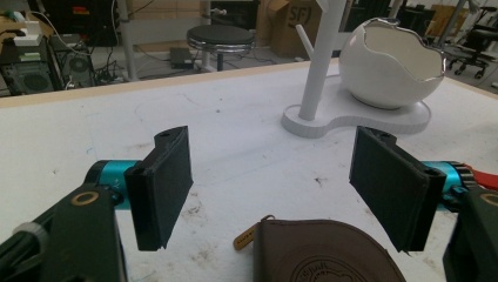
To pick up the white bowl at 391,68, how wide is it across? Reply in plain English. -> Close to 126 mm.
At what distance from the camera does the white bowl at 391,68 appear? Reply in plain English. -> Estimated at 301 mm.
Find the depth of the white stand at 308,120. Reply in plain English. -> 308 mm or so.
